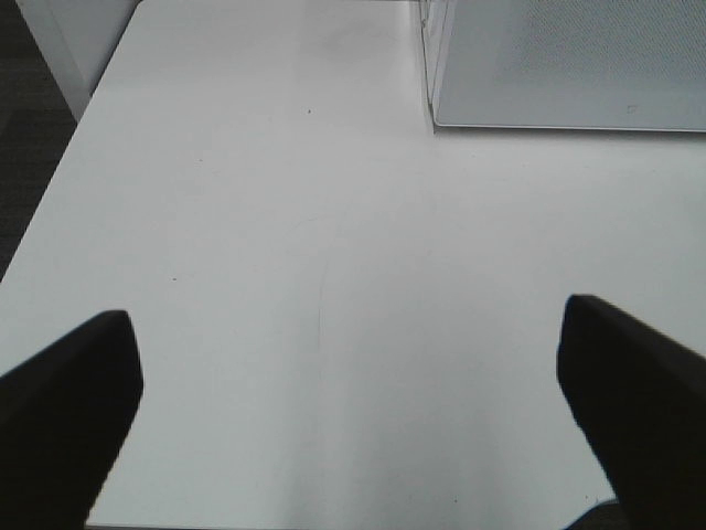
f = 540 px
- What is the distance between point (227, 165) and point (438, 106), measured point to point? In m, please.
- It comes to 0.205 meters.
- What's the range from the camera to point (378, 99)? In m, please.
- 0.580 meters from the camera.
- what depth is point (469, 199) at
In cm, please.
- Looks like 49.5 centimeters.
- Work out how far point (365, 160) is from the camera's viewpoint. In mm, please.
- Close to 524 millimeters.
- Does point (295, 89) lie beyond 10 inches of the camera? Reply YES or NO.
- YES
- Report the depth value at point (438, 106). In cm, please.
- It's roughly 50.6 centimeters from the lens.
